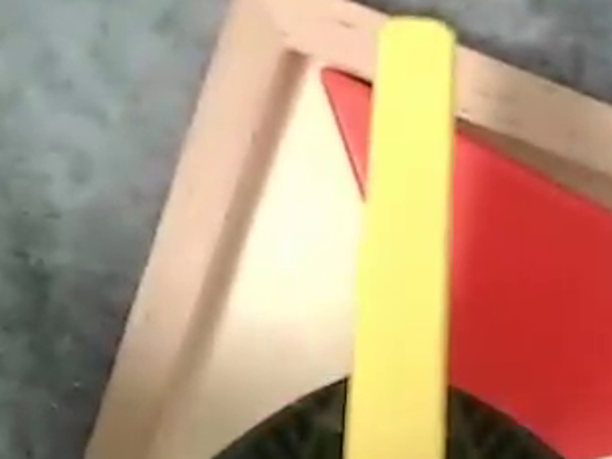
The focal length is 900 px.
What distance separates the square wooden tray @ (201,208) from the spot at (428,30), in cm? 5.3 cm
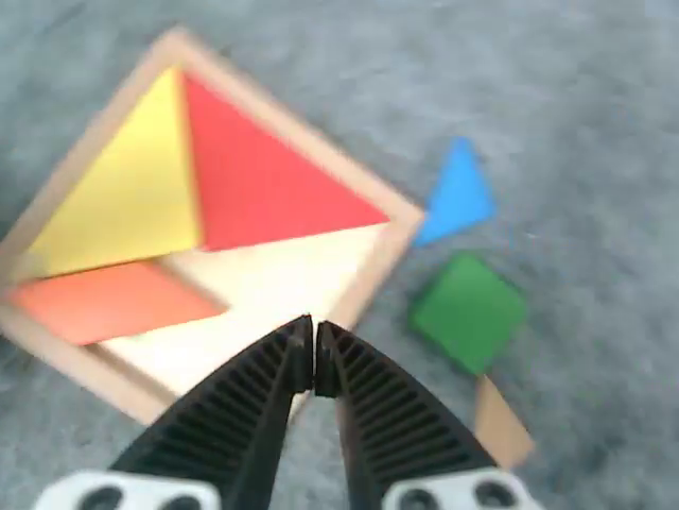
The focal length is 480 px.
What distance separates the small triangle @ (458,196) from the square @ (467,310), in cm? 4.4 cm
